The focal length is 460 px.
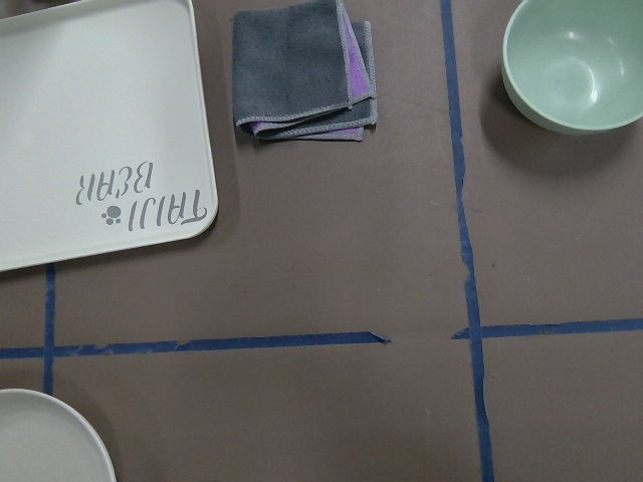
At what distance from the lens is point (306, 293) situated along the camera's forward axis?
423mm

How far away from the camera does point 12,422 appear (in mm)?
427

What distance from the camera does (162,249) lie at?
0.443 m

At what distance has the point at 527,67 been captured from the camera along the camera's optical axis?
41.9cm

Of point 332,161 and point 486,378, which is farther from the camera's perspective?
point 332,161

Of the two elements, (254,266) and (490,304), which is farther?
(254,266)

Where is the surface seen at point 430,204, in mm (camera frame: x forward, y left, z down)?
(423, -98, -32)

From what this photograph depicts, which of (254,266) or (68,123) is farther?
(68,123)

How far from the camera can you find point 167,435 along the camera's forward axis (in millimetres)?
417

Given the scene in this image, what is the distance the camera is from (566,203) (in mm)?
411

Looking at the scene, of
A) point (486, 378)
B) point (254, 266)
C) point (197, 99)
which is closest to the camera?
point (486, 378)

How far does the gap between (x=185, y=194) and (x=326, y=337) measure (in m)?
0.191

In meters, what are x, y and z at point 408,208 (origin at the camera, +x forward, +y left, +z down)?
(0.425, -0.078, -0.028)

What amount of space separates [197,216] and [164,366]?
0.464 ft

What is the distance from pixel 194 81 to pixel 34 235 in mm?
219

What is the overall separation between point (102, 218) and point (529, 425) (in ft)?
1.411

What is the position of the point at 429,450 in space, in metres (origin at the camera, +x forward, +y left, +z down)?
(0.392, -0.090, 0.178)

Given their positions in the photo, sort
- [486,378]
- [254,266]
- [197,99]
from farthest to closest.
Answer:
[197,99], [254,266], [486,378]

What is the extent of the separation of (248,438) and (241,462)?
0.021 meters

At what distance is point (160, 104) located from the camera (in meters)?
0.466

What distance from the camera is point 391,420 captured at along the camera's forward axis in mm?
399

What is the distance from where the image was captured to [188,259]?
43.9 centimetres

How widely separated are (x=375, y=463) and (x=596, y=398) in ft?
0.630
